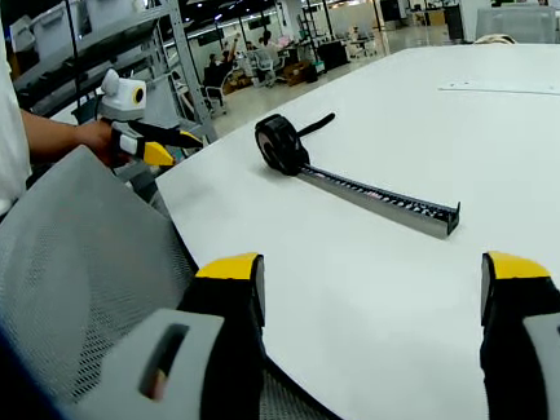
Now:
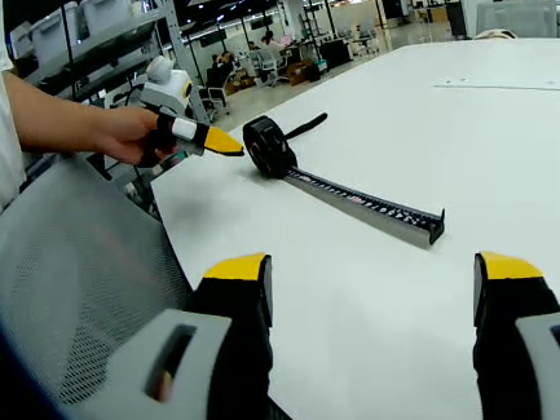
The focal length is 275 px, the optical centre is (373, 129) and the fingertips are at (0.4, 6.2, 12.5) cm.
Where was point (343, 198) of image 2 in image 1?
[360, 193]
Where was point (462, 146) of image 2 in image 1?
[469, 146]
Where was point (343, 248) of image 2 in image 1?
[362, 241]
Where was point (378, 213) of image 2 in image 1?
[395, 207]
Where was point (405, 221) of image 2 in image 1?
[423, 214]
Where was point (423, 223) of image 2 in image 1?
[440, 215]
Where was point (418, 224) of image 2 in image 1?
[435, 216]
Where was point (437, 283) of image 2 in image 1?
[451, 275]
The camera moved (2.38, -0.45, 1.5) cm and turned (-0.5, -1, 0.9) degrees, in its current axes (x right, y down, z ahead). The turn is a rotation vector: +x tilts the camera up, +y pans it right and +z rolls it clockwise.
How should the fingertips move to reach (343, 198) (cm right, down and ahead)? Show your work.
Same point in image 1: (360, 193)
Lens distortion: small
With the camera's turn undone = (360, 193) rotated by (0.5, 1, -0.9) degrees = (366, 191)
Parallax in x = 366 − 343 = 23 px
Pixels from centre = 366 − 373 = -7 px
Depth = (focal length × move right − pixels from centre × move ahead) ÷ parallax = (275 × 2.38 − (-7) × 1.5) ÷ 23 = (654.5 − (-10.5)) ÷ 23 = 665 ÷ 23 = 28.9 cm
Right of the camera ≈ -3.3 cm
Down from the camera ≈ 7.4 cm
Offset = (right, down, depth) − fingertips = (-3.3, 7.4, 28.9) − (0.4, 6.2, 12.5) = (-3.7, 1.2, 16.4) cm
Between the fingers? no
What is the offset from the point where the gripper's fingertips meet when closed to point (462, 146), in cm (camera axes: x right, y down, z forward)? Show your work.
Same point in image 1: (469, 146)
Lens distortion: too large to triangulate
Depth ≈ 34.3 cm
Right of the camera ≈ 11.5 cm
Down from the camera ≈ 2.2 cm
Offset = (right, down, depth) − fingertips = (11.5, 2.2, 34.3) − (0.4, 6.2, 12.5) = (11.1, -4.0, 21.8) cm
Between the fingers? no
